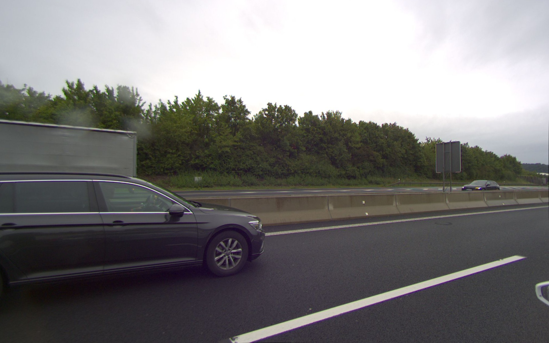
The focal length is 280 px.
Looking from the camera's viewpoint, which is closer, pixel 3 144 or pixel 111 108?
pixel 3 144

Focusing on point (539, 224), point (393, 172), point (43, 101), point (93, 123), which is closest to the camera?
point (539, 224)

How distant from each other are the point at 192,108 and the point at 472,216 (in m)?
32.7

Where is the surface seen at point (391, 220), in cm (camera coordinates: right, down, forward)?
(369, 144, 904)

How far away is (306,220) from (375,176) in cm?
4626

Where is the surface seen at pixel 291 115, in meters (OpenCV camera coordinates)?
(2.33, -8.84, 44.36)

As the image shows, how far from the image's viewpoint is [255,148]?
39.1 meters

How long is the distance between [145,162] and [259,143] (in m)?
28.6

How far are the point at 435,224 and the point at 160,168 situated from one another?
15.6m

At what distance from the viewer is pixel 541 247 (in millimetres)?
6019

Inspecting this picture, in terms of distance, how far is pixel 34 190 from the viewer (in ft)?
13.2

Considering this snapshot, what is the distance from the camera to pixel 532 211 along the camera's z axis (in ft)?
39.7

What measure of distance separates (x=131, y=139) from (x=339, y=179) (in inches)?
1364

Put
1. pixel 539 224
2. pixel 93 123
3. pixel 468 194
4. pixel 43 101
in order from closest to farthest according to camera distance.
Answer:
1. pixel 539 224
2. pixel 468 194
3. pixel 93 123
4. pixel 43 101

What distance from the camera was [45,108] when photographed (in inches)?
1119

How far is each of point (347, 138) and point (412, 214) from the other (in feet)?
147

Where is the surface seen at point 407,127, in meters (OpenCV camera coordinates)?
(30.36, -10.40, 65.49)

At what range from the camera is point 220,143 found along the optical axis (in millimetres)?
35199

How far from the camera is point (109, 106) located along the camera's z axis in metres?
30.8

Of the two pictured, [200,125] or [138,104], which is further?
[200,125]

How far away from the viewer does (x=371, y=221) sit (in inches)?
353

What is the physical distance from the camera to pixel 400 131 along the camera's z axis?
5968 centimetres

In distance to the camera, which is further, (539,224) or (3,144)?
(3,144)
